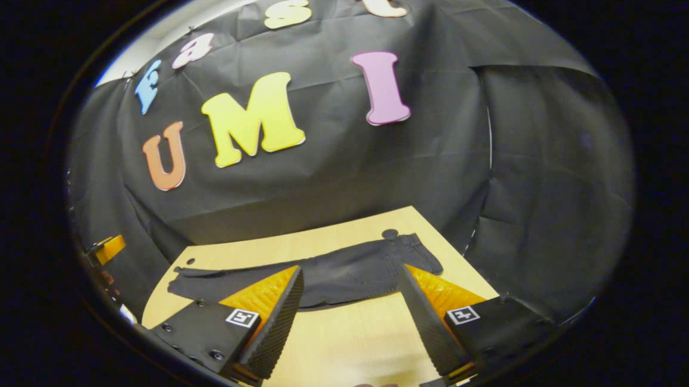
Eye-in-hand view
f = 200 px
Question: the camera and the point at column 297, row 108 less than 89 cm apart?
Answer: Yes

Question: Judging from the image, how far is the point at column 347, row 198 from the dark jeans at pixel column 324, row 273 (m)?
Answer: 0.307 m

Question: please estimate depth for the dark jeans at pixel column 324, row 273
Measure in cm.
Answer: 46.4 cm

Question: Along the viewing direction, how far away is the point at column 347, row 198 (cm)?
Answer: 66.8 cm

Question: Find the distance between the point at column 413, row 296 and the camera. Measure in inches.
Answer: 3.9 in

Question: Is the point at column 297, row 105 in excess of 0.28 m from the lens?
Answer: Yes

